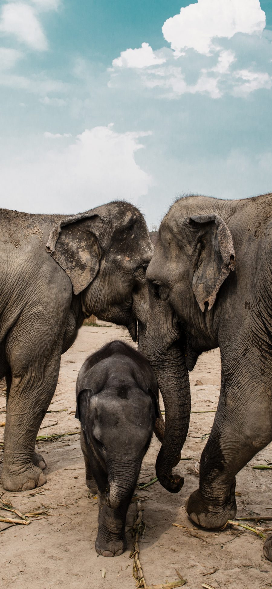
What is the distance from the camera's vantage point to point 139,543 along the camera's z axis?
11.2 ft

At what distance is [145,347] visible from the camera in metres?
4.30

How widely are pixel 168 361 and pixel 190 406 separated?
0.38 m

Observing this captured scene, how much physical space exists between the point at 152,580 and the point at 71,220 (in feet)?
10.1

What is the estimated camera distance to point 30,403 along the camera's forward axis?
464 cm

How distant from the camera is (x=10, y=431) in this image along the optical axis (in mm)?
4637

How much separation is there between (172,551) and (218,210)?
7.25 feet

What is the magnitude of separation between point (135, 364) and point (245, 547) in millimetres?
1374

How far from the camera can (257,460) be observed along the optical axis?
5059 mm

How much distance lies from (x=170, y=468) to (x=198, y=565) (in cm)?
86

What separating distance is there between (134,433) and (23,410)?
5.80 feet

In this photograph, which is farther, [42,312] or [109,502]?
[42,312]

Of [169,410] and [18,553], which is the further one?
[169,410]

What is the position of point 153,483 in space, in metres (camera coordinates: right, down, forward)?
(0.15, 1.62, 4.54)

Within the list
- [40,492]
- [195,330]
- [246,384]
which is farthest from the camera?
[40,492]

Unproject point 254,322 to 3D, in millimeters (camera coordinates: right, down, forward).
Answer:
(683, 164, 3051)

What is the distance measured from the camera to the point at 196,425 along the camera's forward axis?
614cm

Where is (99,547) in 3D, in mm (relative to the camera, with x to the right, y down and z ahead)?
(-222, 1559, 3256)

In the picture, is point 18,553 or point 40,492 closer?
point 18,553

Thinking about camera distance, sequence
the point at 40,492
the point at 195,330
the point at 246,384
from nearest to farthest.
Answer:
the point at 246,384 < the point at 195,330 < the point at 40,492

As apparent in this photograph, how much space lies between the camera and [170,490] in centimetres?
397

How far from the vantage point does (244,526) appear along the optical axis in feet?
11.8

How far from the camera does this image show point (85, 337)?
42.7 ft
